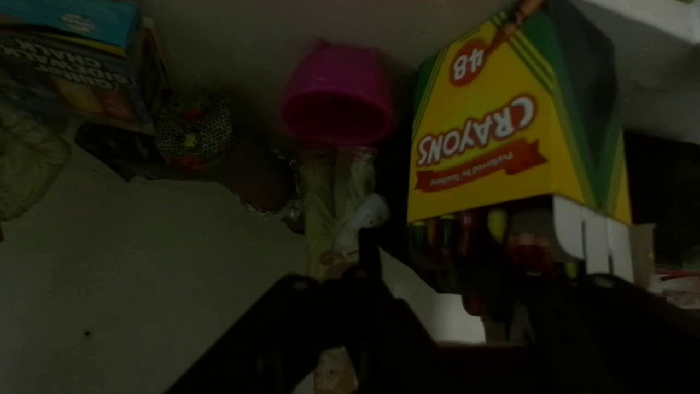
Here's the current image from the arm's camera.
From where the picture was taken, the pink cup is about 21.7 cm away.
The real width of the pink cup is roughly 5.0 cm.
